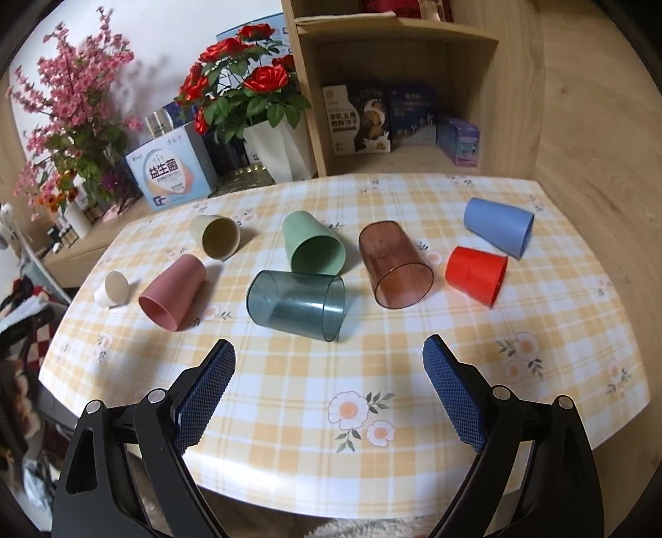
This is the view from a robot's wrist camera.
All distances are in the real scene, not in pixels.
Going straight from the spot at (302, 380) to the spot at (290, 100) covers 46.5 cm.
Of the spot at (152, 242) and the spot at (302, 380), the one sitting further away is the spot at (152, 242).
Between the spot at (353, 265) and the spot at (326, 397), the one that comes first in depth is the spot at (326, 397).
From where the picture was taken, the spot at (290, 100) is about 39.8 cm away.
